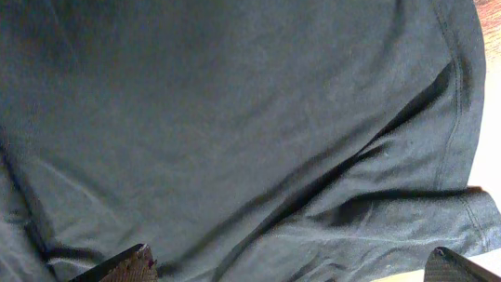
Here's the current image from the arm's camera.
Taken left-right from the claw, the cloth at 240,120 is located 5.1 centimetres left.
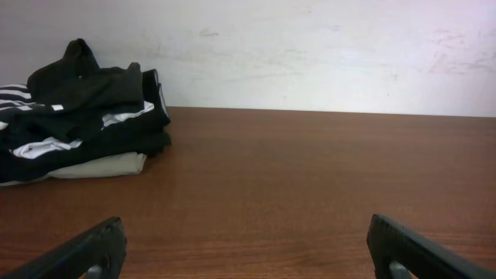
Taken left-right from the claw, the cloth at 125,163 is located 18.1 centimetres left.
